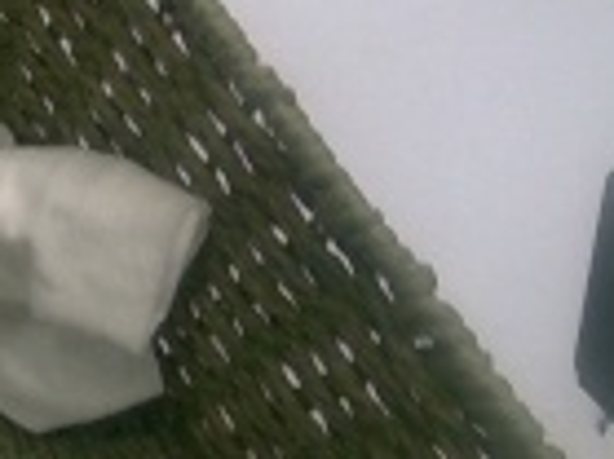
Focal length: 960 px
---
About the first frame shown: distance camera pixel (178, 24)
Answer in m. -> 0.174 m
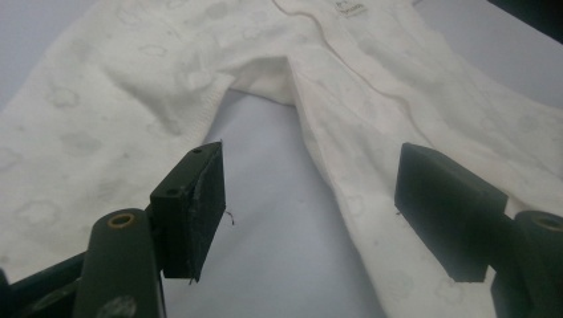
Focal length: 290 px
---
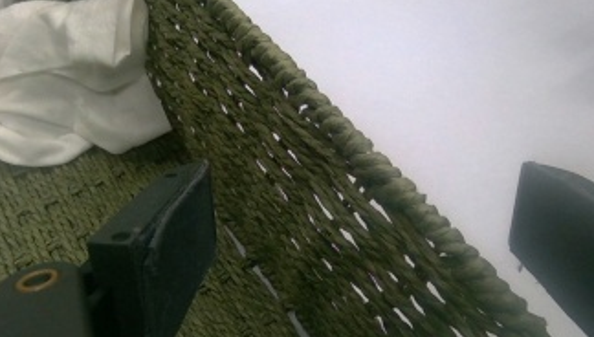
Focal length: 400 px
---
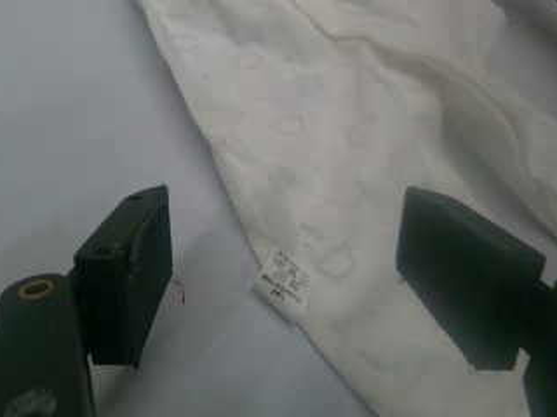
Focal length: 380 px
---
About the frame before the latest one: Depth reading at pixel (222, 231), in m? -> 0.207 m
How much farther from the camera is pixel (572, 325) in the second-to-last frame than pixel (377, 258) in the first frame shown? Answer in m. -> 0.058 m
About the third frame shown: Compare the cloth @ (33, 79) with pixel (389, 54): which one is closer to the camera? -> the cloth @ (33, 79)
